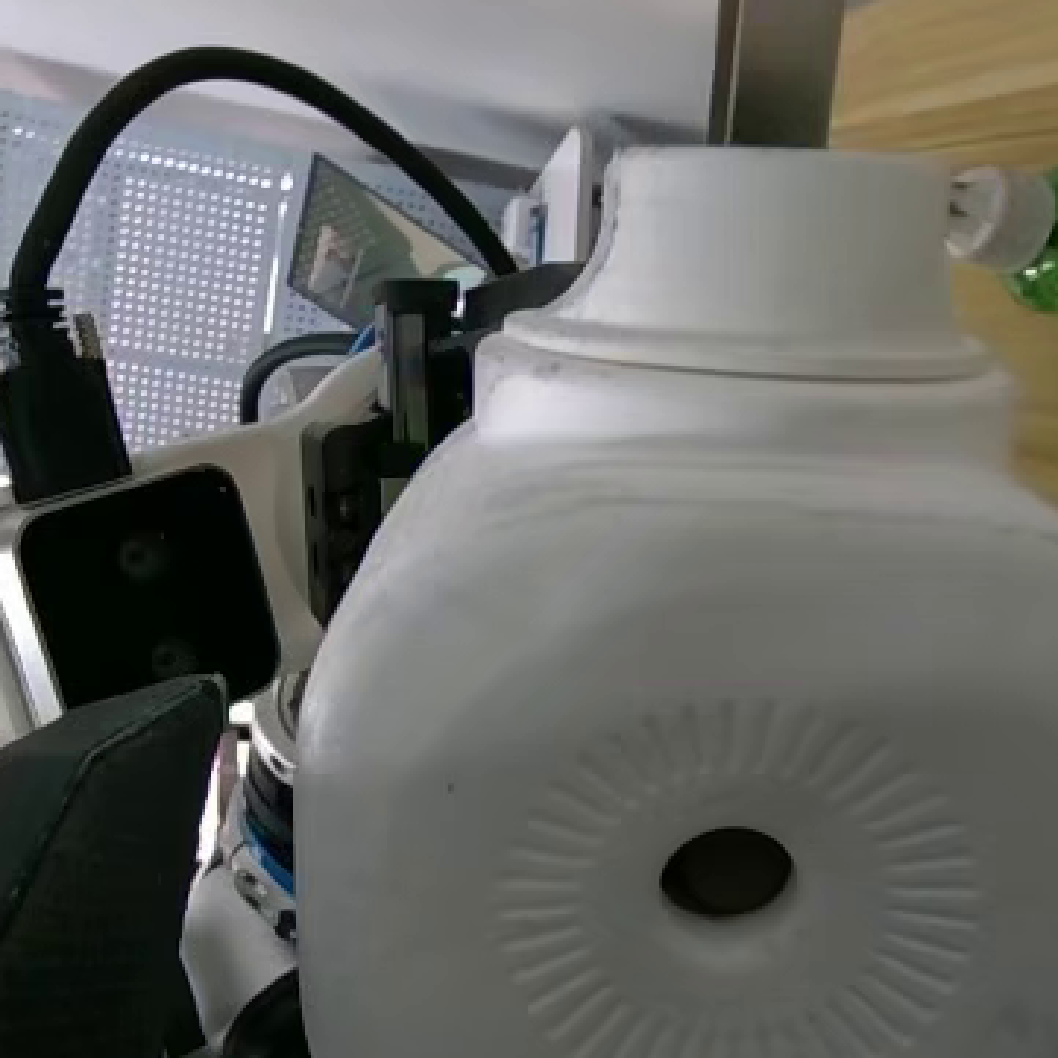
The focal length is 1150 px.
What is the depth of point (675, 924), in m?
0.075
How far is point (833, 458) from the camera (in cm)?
7.0
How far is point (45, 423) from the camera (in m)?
0.181
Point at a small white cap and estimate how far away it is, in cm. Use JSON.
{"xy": [1000, 227], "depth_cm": 31.8}
